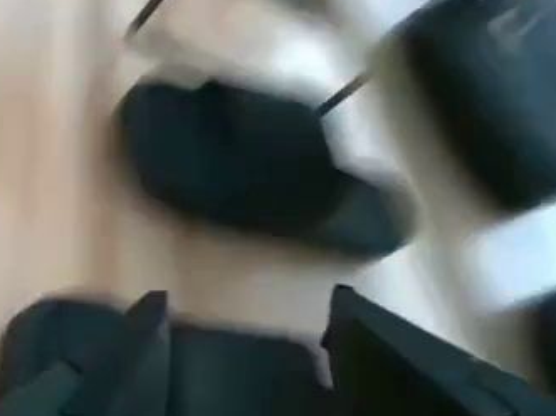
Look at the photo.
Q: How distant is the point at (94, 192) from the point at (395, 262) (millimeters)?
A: 292mm
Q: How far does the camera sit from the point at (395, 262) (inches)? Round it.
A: 19in
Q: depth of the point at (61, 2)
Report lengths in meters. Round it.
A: 0.32m
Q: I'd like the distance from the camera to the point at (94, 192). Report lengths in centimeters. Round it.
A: 27cm
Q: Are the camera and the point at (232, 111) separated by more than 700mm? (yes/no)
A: no
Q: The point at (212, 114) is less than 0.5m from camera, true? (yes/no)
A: yes
